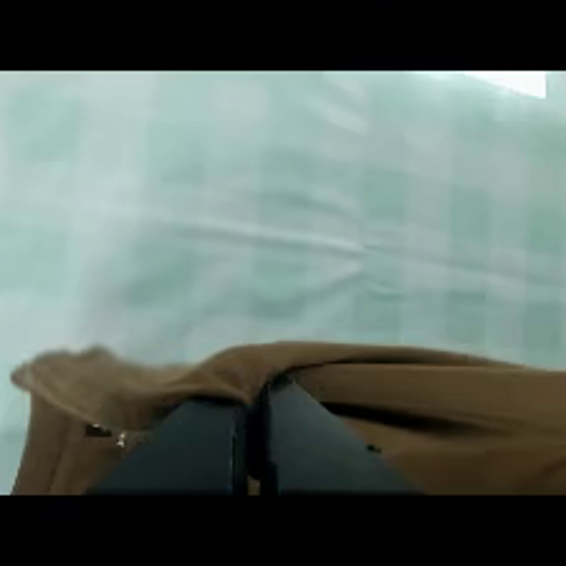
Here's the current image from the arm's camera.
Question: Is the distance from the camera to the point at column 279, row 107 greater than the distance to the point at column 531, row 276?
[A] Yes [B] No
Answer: B

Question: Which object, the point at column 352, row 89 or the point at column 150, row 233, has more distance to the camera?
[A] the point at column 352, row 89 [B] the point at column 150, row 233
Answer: A

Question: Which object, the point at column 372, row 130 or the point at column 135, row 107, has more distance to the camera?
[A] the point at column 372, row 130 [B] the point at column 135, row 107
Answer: A

